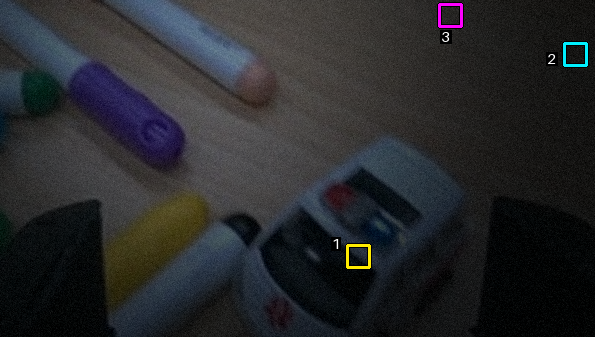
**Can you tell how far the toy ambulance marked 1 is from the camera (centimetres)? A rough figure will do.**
15 centimeters

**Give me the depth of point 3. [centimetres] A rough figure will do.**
27 centimeters

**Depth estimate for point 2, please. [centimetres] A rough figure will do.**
26 centimeters

